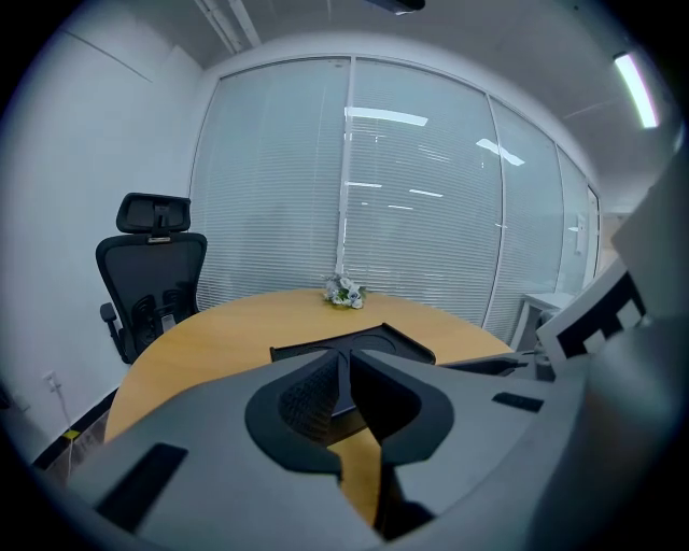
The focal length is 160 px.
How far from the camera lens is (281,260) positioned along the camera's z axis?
2.794 feet

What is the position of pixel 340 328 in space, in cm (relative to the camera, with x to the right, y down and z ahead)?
(-0.7, 14.8, 42.9)

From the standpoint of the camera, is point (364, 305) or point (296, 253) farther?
point (296, 253)

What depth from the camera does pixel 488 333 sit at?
401 millimetres

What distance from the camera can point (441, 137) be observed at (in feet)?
2.31

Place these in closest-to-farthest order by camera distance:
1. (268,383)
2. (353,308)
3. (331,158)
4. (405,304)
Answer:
(268,383), (353,308), (405,304), (331,158)

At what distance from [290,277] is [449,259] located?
91.1 centimetres

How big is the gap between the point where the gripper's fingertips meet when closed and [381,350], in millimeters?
163

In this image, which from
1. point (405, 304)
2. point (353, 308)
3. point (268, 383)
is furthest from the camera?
point (405, 304)

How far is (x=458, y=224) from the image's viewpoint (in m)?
0.80

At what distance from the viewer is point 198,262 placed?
2.056ft

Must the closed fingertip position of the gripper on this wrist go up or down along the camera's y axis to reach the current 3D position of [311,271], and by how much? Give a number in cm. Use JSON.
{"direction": "up", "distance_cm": 6.8}

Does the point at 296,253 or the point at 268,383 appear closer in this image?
the point at 268,383

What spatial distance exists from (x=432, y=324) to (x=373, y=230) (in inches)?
21.12

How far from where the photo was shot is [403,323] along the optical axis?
478 millimetres

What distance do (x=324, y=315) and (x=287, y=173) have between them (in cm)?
75.9

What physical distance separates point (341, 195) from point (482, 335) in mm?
836

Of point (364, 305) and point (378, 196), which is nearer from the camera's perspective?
point (364, 305)

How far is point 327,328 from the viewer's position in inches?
16.73

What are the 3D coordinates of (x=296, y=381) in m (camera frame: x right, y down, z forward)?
(-0.022, 0.050, 0.066)

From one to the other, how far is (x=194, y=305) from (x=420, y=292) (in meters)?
1.24

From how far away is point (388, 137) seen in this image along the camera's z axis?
2.360ft

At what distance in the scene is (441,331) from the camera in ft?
1.40

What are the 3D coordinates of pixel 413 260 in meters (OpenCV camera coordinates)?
(0.385, -0.074, 0.846)

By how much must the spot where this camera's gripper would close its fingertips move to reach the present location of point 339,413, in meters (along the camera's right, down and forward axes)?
(-0.012, 0.091, 0.028)

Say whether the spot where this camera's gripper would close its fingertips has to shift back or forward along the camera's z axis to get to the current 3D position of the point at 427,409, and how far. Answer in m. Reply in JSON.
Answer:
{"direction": "back", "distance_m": 0.065}

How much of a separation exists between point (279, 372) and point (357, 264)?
0.79 m
